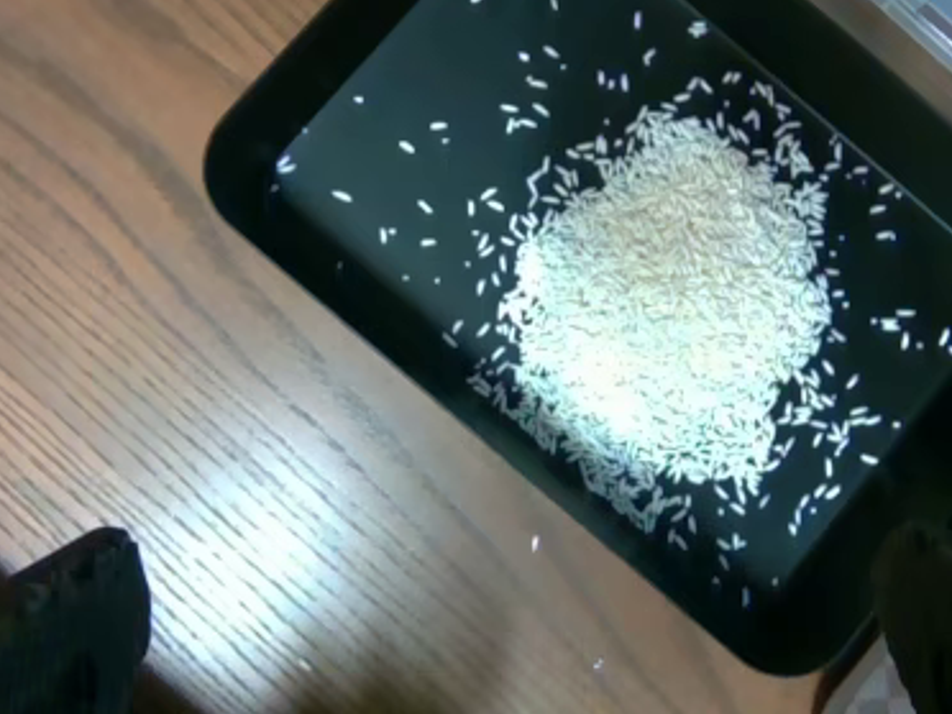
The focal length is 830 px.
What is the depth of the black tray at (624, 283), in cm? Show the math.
True size: about 19.6 cm
Endpoints: (489, 441), (841, 32)
Size in the image = sqrt((841 - 489)^2 + (441 - 32)^2) = 540 px
Depth = focal length * true size / size in the image = 830 * 19.6 / 540 = 30.1 cm
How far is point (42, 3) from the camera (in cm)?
31.1
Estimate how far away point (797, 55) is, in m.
0.311
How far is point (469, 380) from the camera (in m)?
0.307
